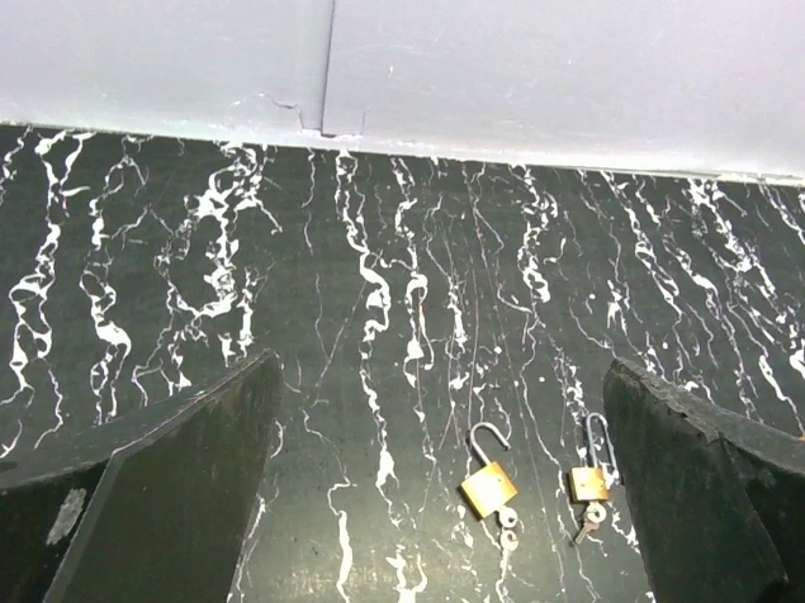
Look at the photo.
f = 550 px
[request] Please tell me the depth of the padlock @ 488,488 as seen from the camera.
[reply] 16.9 inches
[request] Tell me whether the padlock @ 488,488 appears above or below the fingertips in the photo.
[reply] Below
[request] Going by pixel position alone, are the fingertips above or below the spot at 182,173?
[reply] Below
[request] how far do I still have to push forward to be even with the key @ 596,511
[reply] 2.9 inches
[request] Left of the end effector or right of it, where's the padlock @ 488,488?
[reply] Right
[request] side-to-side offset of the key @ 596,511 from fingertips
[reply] Right: 4.9 inches
